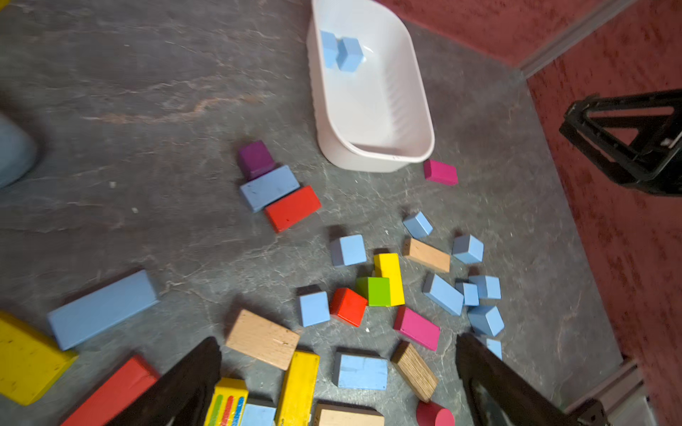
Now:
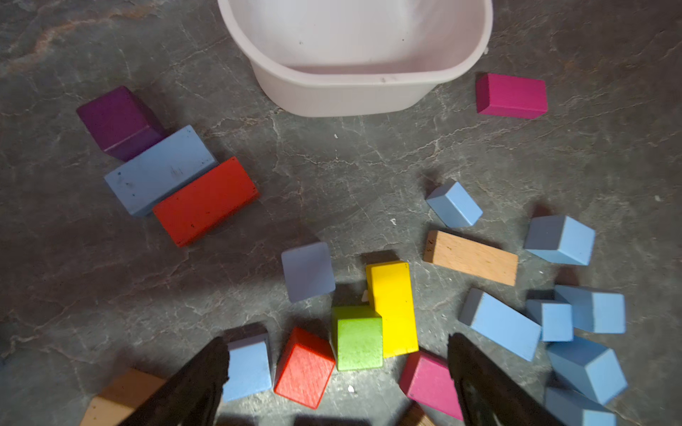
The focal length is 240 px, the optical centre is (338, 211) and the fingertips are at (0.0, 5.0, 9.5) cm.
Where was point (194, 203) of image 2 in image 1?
[289, 208]
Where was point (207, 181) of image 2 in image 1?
[295, 196]
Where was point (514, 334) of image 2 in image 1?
[451, 298]
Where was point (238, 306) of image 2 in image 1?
[305, 273]
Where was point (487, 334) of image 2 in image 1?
[437, 300]
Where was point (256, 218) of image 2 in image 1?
[315, 222]
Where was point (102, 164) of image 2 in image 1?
[229, 180]
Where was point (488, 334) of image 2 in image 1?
[438, 297]
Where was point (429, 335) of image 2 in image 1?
[408, 299]
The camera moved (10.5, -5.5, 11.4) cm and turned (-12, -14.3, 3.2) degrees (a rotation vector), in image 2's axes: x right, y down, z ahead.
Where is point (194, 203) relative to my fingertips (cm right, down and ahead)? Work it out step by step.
Match in image 1: (289, 208)
Lens distortion: small
With the camera's turn undone = (289, 208) rotated by (12, 14.3, -3.2) degrees = (348, 158)
Shift in x = 348 − 194 = 154 px
Pixels from centre = 348 − 338 = 10 px
Depth = (focal length × move right − pixels from centre × move ahead) / shift = (240 × 10.5 − 10 × 11.4) / 154 = (2520 − 114) / 154 = 2406 / 154 = 15.6 cm
Right of the camera = (x − centre x) × depth / focal length = (194 − 338) × 15.6 / 240 = -9.4 cm
Down from the camera = (y − centre y) × depth / focal length = (203 − 211) × 15.6 / 240 = -0.5 cm
Offset = (right, down, depth) − fingertips = (-9.4, -0.5, 15.6) − (0.0, 5.0, 9.5) = (-9.4, -5.5, 6.1) cm
Between the fingers? no
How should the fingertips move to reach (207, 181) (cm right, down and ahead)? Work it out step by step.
Match in image 1: (295, 196)
Lens distortion: small
With the camera's turn undone = (295, 196) rotated by (12, 14.3, -3.2) degrees = (353, 145)
Shift in x = 353 − 207 = 146 px
Pixels from centre = 353 − 338 = 15 px
Depth = (focal length × move right − pixels from centre × move ahead) / shift = (240 × 10.5 − 15 × 11.4) / 146 = (2520 − 171) / 146 = 2349 / 146 = 16.1 cm
Right of the camera = (x − centre x) × depth / focal length = (207 − 338) × 16.1 / 240 = -8.8 cm
Down from the camera = (y − centre y) × depth / focal length = (181 − 211) × 16.1 / 240 = -2.0 cm
Offset = (right, down, depth) − fingertips = (-8.8, -2.0, 16.1) − (0.0, 5.0, 9.5) = (-8.8, -7.0, 6.6) cm
Between the fingers? no
